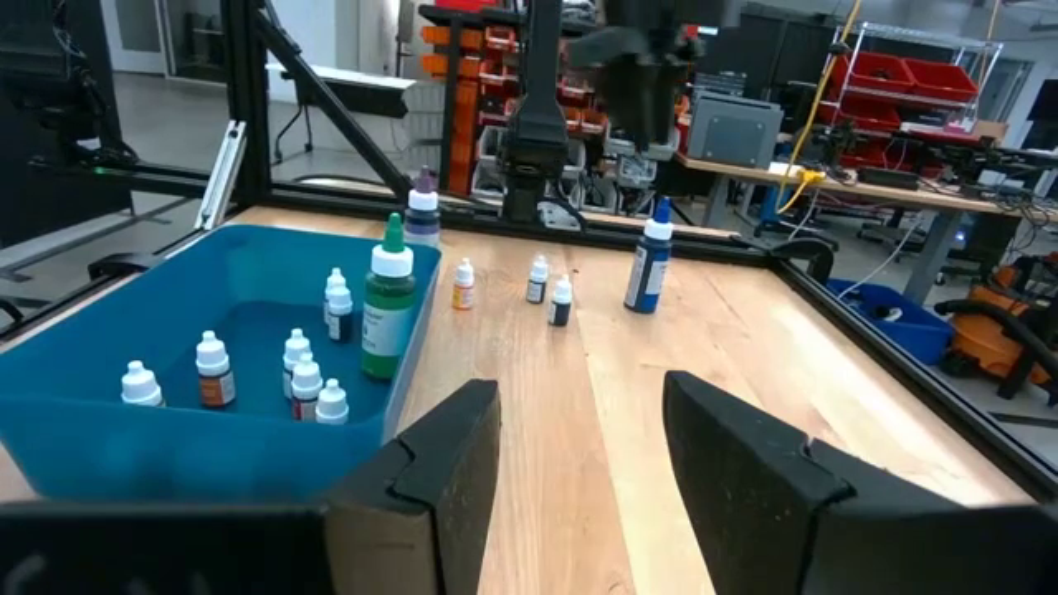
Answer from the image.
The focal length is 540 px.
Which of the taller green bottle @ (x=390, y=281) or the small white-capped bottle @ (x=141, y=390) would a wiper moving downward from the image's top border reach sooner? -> the taller green bottle
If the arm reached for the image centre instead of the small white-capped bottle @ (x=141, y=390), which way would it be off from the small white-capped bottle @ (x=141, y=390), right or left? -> right
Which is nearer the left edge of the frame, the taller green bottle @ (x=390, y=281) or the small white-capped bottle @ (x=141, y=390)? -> the small white-capped bottle
